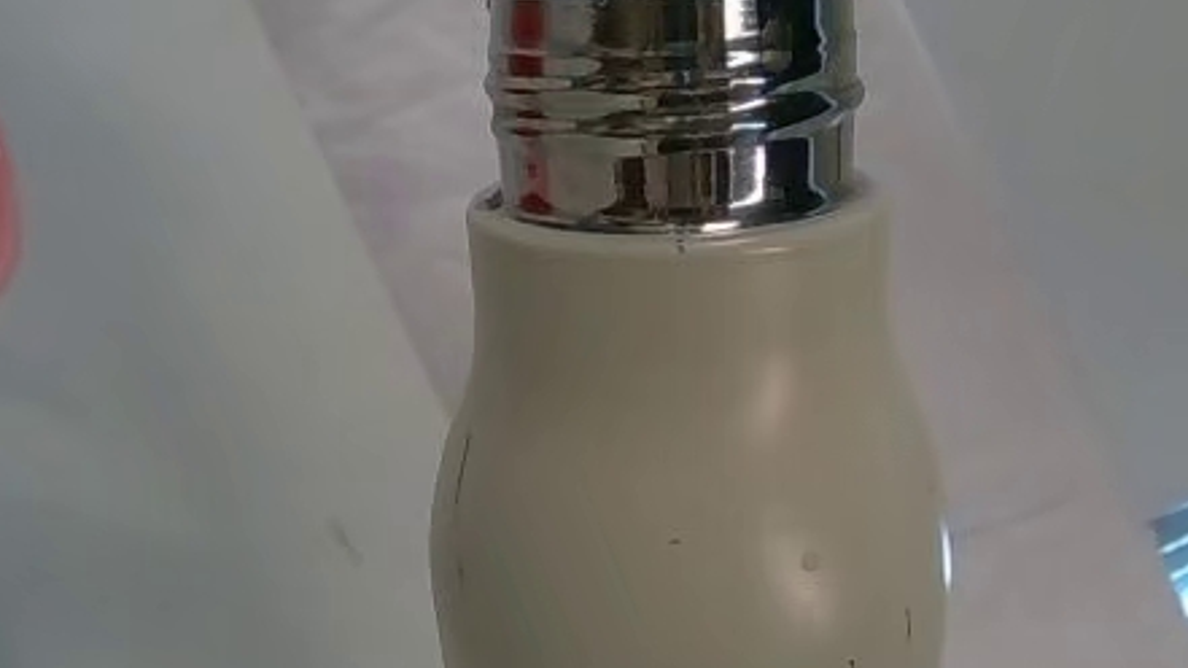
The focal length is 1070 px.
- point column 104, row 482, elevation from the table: 0 inches
